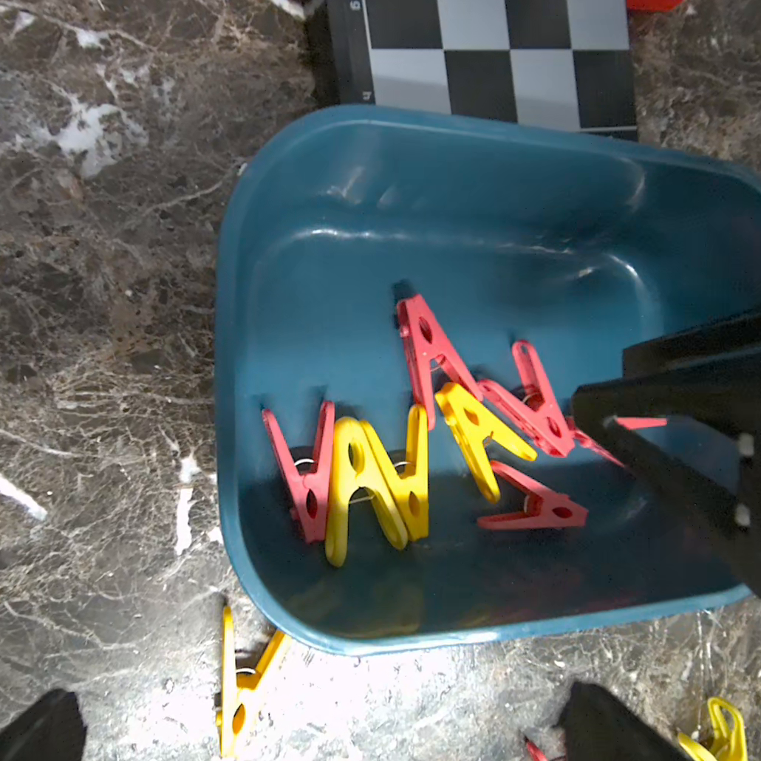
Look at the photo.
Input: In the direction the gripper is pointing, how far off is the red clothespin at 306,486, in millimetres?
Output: about 112 millimetres
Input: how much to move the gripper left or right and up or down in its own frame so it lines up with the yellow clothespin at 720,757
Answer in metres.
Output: 0.227 metres to the right; 0.194 metres down
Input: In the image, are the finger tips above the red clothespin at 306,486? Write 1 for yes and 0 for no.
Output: 0
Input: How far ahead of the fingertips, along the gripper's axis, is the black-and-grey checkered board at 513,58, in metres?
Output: about 0.192 metres
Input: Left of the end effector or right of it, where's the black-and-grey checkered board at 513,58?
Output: right
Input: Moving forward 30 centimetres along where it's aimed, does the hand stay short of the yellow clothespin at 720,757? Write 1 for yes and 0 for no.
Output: 0
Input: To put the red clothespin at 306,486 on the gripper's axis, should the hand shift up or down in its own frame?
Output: down
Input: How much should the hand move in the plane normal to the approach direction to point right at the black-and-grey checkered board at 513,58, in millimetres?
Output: 84 millimetres to the right; 123 millimetres up
